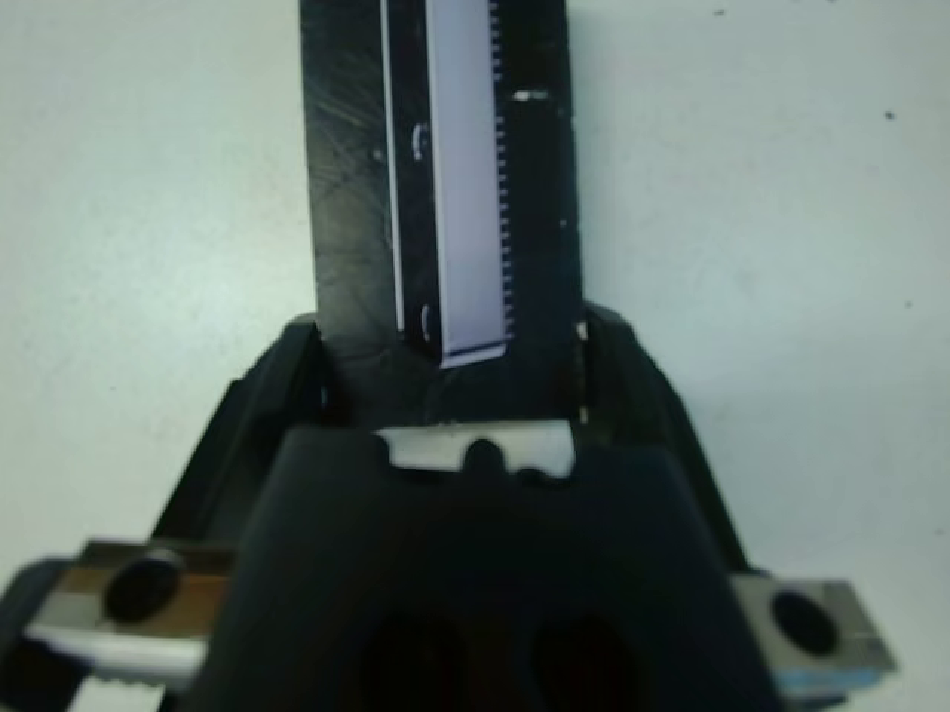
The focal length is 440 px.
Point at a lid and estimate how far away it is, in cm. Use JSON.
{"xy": [462, 178], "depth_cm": 9.4}
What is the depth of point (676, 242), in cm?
11.3
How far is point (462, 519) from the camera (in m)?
0.049
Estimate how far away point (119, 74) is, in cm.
11.4
